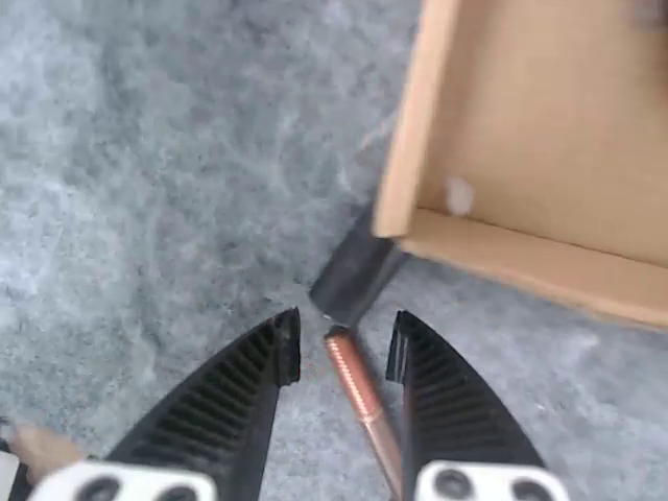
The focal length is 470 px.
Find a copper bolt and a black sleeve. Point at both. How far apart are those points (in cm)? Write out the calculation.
Copper bolt: at (360, 401), depth ~ 15.8 cm
Black sleeve: at (355, 273), depth ~ 14.3 cm
Difference in the image plane ~ 4.3 cm
Depth difference = 15.8 - 14.3 = 1.5 cm
Total distance = sqrt(difference in the image plane**2 + depth difference**2) = sqrt(4.3**2 + 1.5**2) = 4.6 cm
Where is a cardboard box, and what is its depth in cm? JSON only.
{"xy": [402, 137], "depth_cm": 9.9}
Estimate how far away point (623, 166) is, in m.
0.135
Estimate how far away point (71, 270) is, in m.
0.169
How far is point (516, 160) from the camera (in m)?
0.138
